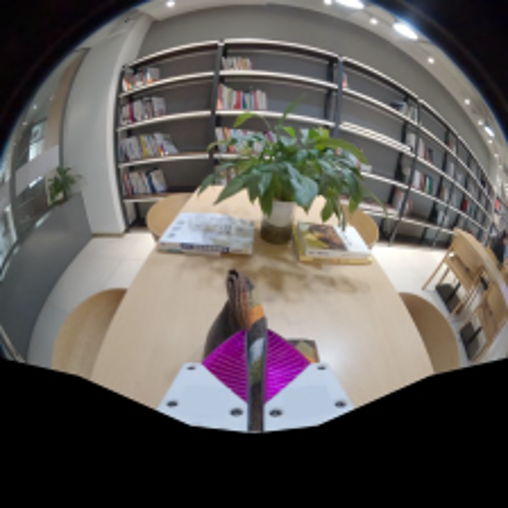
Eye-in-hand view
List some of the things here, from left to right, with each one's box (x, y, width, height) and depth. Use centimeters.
1. wooden chair: [145, 193, 45, 47]; 85.6 cm
2. white book: [150, 170, 18, 23]; 177.8 cm
3. white book: [152, 98, 14, 20]; 135.3 cm
4. white book: [159, 213, 95, 41]; 53.5 cm
5. green potted plant: [200, 100, 186, 143]; 34.9 cm
6. yellow book: [293, 225, 79, 40]; 50.8 cm
7. white book: [297, 222, 75, 37]; 53.1 cm
8. wooden chair: [342, 204, 37, 45]; 87.0 cm

